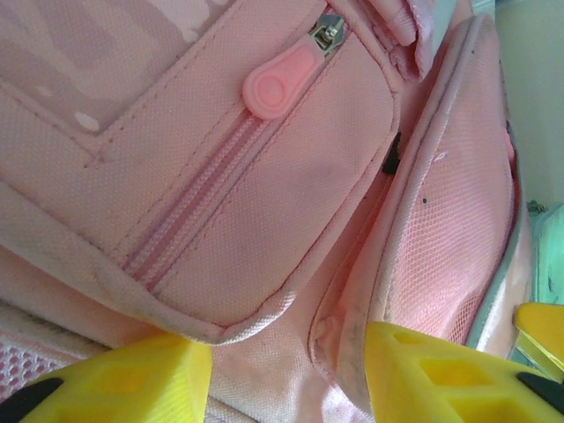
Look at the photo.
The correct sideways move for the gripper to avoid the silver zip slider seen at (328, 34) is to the left.
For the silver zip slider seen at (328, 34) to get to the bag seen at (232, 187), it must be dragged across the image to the left.
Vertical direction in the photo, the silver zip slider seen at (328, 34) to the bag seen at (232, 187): down.
